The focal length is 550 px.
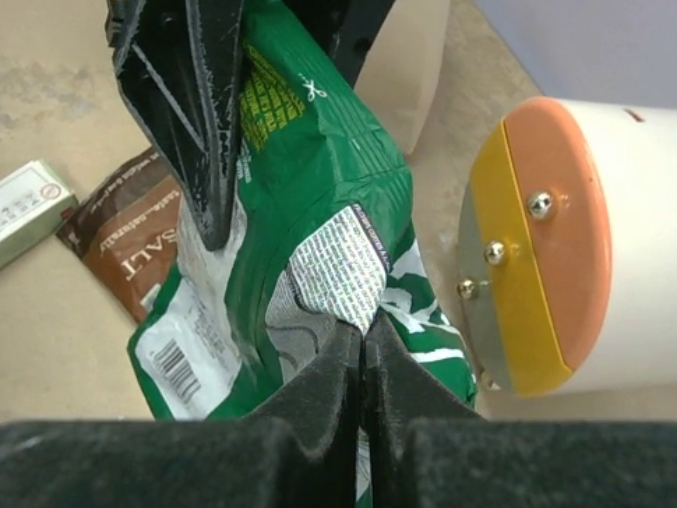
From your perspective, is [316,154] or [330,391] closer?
[330,391]

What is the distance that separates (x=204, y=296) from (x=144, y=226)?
0.321 meters

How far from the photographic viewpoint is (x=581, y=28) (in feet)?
2.150

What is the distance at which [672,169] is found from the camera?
35.4 cm

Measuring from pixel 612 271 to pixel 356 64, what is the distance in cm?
21.4

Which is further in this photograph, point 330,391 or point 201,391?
point 201,391

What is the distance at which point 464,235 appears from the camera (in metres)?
0.541

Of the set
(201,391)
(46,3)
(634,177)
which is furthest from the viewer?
(46,3)

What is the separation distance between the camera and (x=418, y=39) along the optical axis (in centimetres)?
52.5

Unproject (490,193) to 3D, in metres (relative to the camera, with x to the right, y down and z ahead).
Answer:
(0.133, -0.053, 0.472)

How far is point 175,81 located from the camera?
20.1cm

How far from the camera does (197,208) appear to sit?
20.7 cm

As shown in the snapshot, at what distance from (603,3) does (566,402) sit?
45.4cm

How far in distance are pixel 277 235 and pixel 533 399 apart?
0.450 metres

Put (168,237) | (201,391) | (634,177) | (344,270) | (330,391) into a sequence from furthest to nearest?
(168,237) → (634,177) → (201,391) → (344,270) → (330,391)

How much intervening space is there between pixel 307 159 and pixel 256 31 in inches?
1.89

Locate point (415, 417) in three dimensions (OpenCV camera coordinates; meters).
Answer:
(0.011, 0.023, 0.077)

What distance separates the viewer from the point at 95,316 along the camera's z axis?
522 mm

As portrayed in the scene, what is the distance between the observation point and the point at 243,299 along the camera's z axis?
188 millimetres

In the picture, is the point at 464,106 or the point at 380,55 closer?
the point at 380,55

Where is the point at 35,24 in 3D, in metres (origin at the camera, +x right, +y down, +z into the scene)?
(-0.362, -0.275, 0.675)

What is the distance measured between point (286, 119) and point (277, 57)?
0.061ft

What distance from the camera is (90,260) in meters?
0.531
